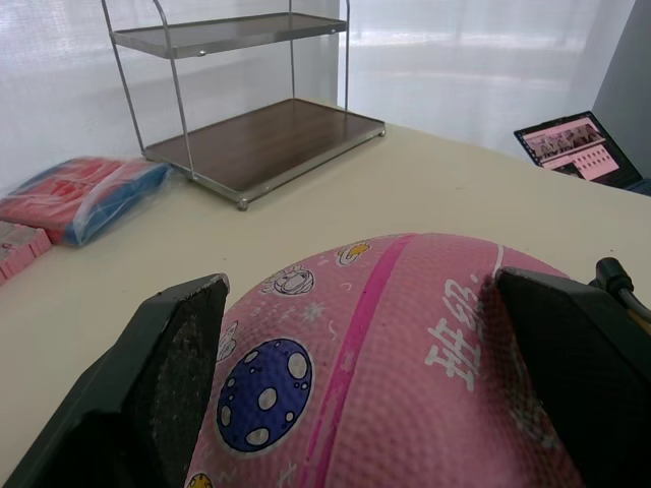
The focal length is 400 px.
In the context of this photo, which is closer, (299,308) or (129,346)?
(129,346)

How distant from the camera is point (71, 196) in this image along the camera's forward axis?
43.9cm

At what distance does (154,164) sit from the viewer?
0.471 meters

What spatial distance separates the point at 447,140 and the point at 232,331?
58.9 centimetres

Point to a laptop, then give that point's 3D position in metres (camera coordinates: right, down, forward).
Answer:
(575, 148), at (0.564, -0.214, 0.882)

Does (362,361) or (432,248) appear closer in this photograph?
(362,361)

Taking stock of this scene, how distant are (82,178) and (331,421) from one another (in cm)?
50.8

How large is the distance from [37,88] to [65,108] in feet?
0.115

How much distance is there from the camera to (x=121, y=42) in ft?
1.562

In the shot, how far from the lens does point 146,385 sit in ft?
0.197

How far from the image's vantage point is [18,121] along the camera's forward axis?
0.473 metres

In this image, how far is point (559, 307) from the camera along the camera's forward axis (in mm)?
74

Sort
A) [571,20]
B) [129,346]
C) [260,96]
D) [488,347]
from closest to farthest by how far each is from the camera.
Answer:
[129,346] → [488,347] → [260,96] → [571,20]

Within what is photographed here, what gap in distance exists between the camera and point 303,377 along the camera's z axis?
83mm

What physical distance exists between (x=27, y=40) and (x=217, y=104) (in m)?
0.255

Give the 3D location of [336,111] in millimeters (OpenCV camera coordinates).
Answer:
(21, -233, 700)

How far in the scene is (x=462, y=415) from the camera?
7.4 centimetres

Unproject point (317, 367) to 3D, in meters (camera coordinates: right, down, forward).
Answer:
(-0.001, 0.026, 0.083)
